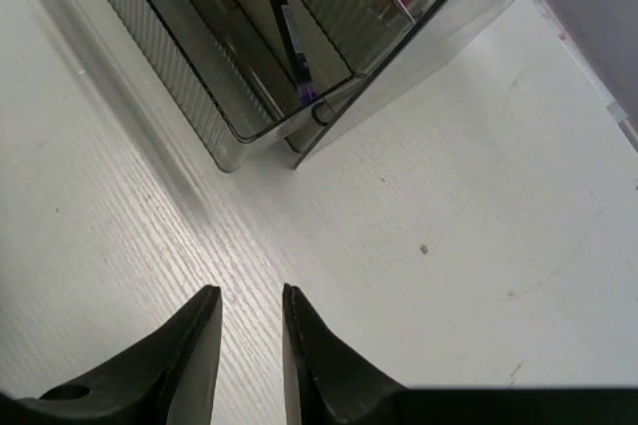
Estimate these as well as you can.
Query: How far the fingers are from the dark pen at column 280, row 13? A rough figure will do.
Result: 193 mm
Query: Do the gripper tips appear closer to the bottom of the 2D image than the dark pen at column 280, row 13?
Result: yes
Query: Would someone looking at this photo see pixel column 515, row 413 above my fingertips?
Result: no
